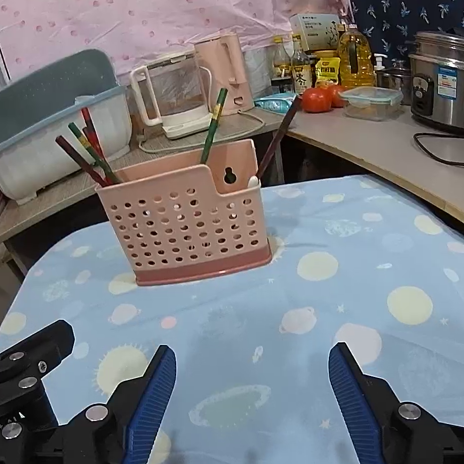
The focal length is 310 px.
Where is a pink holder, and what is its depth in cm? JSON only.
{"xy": [184, 218], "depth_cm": 33.7}
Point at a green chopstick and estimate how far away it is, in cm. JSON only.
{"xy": [212, 126], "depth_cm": 32.3}
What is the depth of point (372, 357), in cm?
26.6
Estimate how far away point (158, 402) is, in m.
0.097
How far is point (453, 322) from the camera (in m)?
0.274
